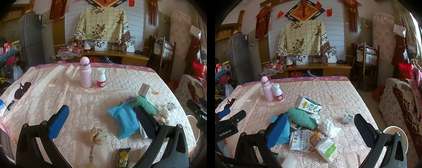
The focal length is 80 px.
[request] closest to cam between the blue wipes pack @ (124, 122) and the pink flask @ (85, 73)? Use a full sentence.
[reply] Of the blue wipes pack @ (124, 122) and the pink flask @ (85, 73), the camera is closer to the blue wipes pack.
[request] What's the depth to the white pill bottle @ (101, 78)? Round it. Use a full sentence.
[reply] The image puts the white pill bottle @ (101, 78) at a depth of 40 cm.
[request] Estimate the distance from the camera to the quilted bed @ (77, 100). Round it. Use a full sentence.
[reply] Along the camera's viewing axis, the quilted bed @ (77, 100) is 35 cm out.
